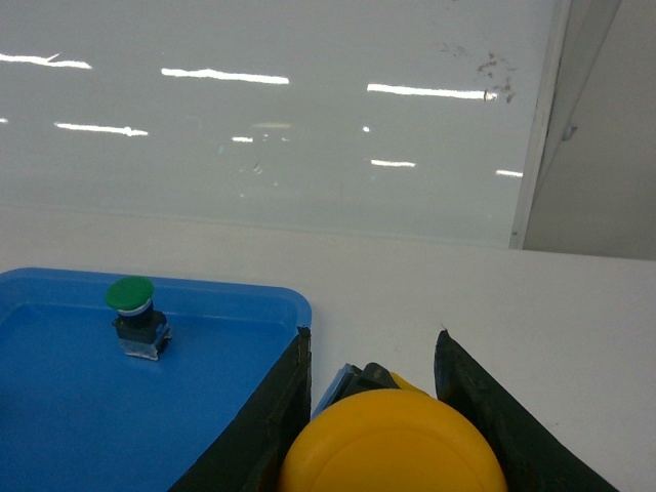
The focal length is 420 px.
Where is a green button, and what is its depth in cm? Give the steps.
Pixel: (128, 292)
Edges: (106, 293), (152, 293)
Size in pixels = 152 - 106 = 46 px
Physical size: about 3.8 cm
Distance = focal length * physical size / size in pixels = 420 * 3.8 / 46 = 34.7 cm
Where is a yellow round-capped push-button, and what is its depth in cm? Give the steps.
Pixel: (381, 440)
Edges: (295, 440), (486, 440)
Size in pixels = 486 - 295 = 191 px
Physical size: about 3.2 cm
Distance = focal length * physical size / size in pixels = 420 * 3.2 / 191 = 7.0 cm
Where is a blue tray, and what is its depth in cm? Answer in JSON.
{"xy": [96, 417], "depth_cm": 33.5}
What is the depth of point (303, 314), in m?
0.396
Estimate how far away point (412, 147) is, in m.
0.539
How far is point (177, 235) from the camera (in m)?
0.538
